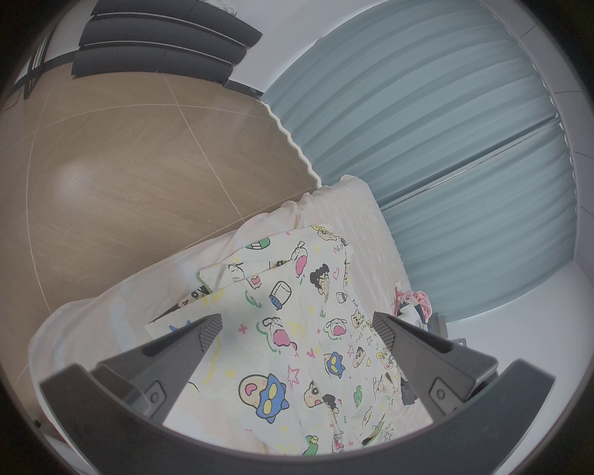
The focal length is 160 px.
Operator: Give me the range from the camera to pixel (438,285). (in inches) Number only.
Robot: 51.2
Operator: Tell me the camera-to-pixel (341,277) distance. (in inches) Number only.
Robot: 11.8
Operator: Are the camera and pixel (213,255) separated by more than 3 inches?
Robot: Yep
